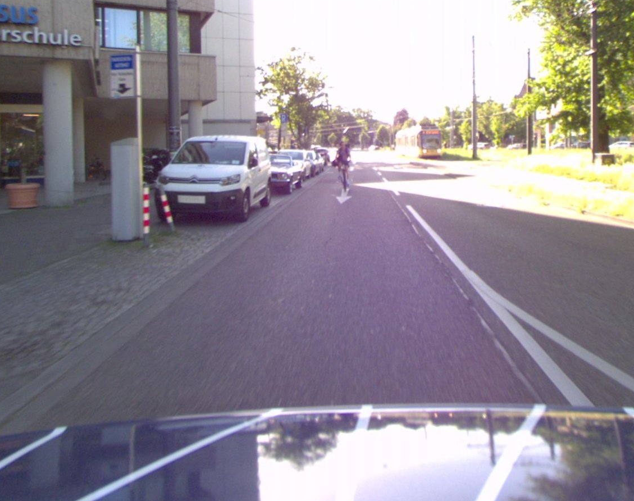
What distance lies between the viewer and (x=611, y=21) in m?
21.7

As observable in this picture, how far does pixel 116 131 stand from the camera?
3523 centimetres

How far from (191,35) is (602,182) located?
1800 centimetres

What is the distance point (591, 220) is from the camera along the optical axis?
10.4m

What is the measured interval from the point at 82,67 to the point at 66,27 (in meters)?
1.14

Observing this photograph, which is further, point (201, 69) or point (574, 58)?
point (574, 58)

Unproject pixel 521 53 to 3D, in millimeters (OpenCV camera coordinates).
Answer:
(12766, -12084, 28858)

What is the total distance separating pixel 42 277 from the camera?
7.17 meters

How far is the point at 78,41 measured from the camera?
1255cm

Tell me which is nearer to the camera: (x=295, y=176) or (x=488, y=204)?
(x=488, y=204)

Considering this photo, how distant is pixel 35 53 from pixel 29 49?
0.13 m

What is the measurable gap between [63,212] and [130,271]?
6542mm

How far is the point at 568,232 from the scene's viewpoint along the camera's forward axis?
908 centimetres

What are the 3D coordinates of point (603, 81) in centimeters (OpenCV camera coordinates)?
(1371, -793, 2197)

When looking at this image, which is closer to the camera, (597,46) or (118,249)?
(118,249)

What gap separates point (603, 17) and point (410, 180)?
1192 cm

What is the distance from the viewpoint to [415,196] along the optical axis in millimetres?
15849

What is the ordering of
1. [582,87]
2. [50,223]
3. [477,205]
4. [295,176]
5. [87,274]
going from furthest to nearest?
[582,87] > [295,176] > [477,205] > [50,223] > [87,274]

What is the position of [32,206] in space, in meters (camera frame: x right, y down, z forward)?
(-6.61, -1.15, 12.87)

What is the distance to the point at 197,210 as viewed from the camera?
10119mm

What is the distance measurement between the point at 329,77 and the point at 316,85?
4529mm

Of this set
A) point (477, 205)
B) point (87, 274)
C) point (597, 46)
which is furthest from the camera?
point (597, 46)

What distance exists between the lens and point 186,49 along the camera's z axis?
22.3 m
